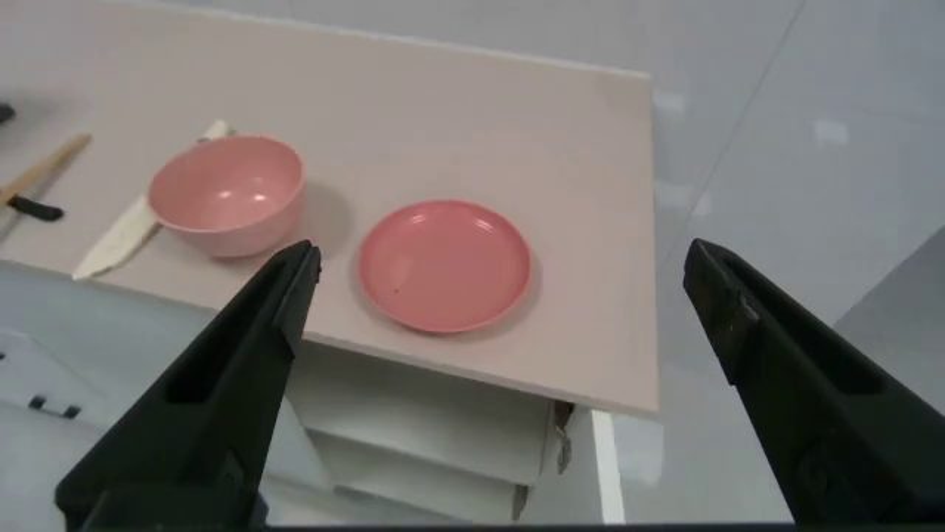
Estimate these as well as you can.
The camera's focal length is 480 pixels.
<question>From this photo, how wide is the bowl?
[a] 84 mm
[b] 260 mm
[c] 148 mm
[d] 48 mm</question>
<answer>[c] 148 mm</answer>
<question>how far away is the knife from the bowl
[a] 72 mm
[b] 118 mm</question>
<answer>[b] 118 mm</answer>
